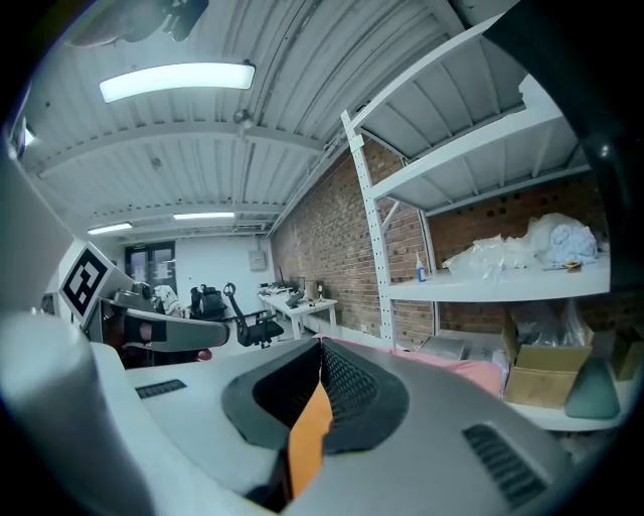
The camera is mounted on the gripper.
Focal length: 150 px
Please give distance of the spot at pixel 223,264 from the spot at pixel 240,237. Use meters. Approximately 1.00 m.
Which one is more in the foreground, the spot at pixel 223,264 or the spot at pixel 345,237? The spot at pixel 345,237.
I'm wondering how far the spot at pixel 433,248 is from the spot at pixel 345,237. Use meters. Approximately 1.00 m.
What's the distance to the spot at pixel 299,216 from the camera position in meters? Approximately 2.85 m.
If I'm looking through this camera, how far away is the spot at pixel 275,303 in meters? Approximately 2.14 m.
